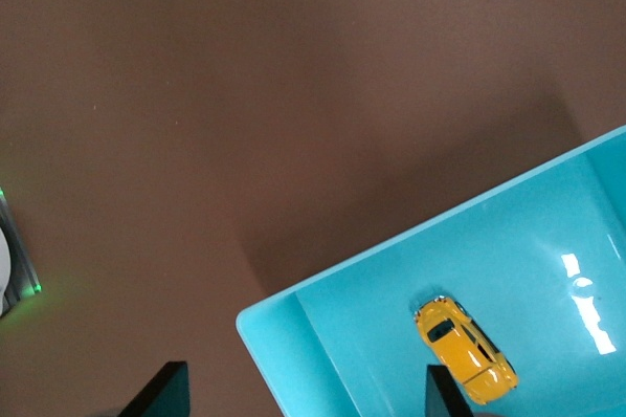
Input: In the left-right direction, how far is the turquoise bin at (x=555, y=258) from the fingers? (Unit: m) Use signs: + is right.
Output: 0.202
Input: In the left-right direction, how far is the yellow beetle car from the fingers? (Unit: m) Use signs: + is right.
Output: 0.110
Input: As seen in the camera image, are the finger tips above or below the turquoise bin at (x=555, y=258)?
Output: below
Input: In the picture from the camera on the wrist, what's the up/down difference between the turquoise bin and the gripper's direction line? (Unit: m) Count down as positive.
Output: -0.010
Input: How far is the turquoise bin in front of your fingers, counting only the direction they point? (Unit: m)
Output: 0.187
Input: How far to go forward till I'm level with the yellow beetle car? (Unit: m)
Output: 0.189
